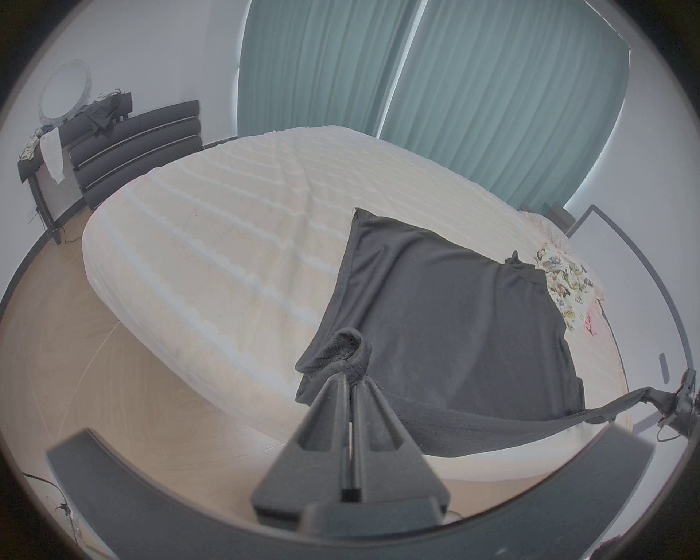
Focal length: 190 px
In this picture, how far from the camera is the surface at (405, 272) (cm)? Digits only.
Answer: 28.7
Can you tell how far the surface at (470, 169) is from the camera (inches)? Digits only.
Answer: 49.6
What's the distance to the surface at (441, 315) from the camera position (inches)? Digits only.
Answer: 9.9
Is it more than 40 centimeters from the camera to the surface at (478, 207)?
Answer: Yes.
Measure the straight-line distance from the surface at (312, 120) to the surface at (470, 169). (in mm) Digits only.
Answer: 1432
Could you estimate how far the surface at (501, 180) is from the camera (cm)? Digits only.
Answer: 120.9
